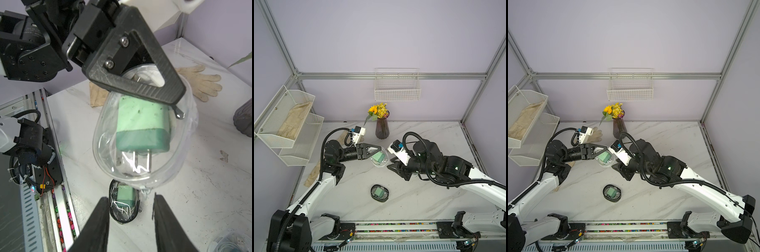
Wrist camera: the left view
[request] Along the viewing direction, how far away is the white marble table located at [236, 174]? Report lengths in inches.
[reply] 14.9 in
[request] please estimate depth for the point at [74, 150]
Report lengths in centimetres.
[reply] 46.5 cm
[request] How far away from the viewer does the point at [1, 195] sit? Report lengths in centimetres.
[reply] 42.0 cm
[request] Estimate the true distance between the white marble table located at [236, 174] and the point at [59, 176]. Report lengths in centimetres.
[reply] 50.0 cm
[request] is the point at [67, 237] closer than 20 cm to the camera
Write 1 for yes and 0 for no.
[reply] 0
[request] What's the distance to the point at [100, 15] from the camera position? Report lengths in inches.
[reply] 4.5 in
